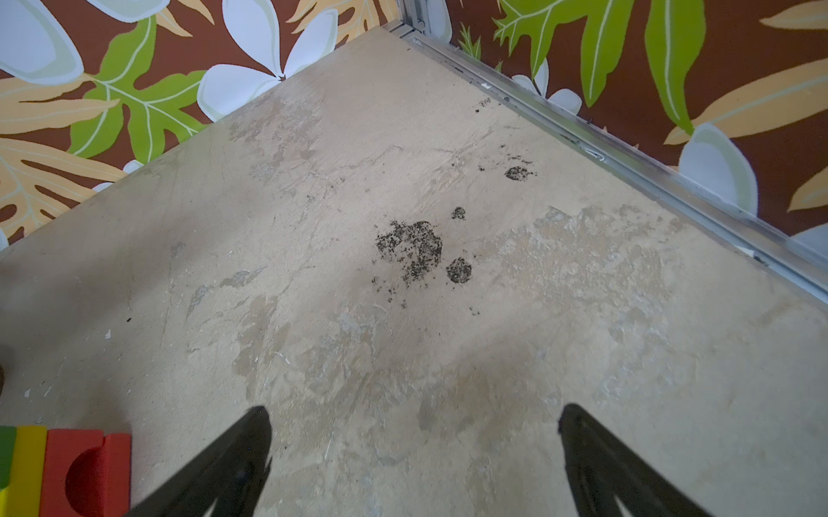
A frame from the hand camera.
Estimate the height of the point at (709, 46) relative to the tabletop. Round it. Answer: ~0.05 m
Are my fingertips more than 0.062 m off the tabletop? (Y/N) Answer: Y
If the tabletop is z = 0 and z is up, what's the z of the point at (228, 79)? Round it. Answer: ~0.02 m
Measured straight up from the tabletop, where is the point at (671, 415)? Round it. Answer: ~0.00 m
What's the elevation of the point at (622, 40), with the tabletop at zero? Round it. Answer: ~0.03 m
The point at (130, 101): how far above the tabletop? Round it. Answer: ~0.05 m
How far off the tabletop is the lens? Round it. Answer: ~0.19 m
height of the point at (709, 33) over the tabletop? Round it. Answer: ~0.06 m
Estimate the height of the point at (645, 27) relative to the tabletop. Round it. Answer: ~0.05 m
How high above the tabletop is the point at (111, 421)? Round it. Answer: ~0.00 m
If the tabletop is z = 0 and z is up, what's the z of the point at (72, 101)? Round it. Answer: ~0.07 m
